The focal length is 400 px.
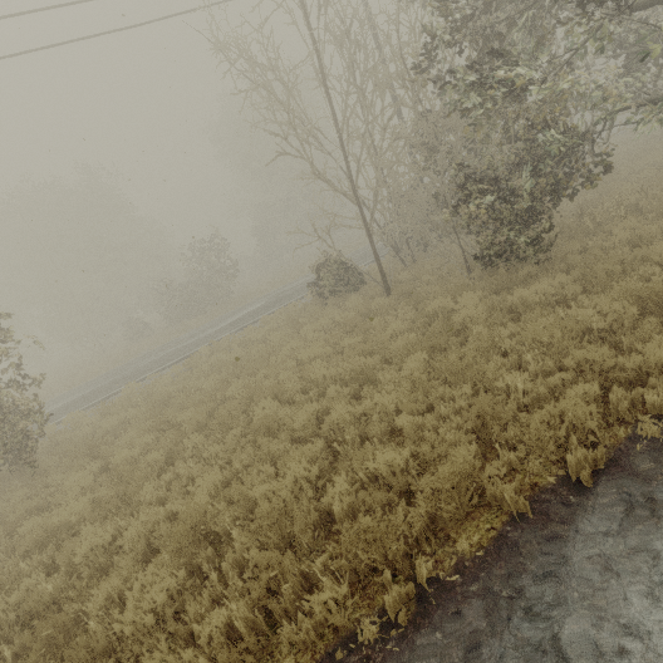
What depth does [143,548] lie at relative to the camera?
605 centimetres

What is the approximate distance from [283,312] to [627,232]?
1252 centimetres

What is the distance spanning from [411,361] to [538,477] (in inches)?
141

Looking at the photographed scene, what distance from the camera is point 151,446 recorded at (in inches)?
370

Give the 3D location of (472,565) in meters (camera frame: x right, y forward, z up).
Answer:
(1.36, 4.03, -2.25)

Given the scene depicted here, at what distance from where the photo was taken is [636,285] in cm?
679

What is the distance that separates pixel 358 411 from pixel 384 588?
2.92 m

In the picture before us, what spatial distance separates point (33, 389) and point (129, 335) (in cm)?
738

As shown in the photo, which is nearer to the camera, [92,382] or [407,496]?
[407,496]

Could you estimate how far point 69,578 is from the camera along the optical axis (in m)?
6.18

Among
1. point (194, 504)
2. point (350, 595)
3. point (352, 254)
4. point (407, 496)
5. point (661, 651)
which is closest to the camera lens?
point (661, 651)

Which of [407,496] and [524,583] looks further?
[407,496]

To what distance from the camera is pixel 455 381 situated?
264 inches

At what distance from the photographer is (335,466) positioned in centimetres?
638

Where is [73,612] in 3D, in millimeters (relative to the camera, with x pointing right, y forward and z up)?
(-3337, 5369, -3607)

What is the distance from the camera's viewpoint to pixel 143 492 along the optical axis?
721cm

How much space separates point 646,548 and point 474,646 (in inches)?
67.7

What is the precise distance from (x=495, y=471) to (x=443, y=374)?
2.32m

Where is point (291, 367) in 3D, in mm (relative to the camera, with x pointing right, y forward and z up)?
(-1089, 11084, -950)

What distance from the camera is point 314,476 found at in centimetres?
563

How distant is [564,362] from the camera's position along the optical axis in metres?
5.59

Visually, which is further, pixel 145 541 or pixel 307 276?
pixel 307 276

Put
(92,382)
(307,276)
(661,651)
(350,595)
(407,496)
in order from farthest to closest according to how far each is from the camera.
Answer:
1. (307,276)
2. (92,382)
3. (407,496)
4. (350,595)
5. (661,651)
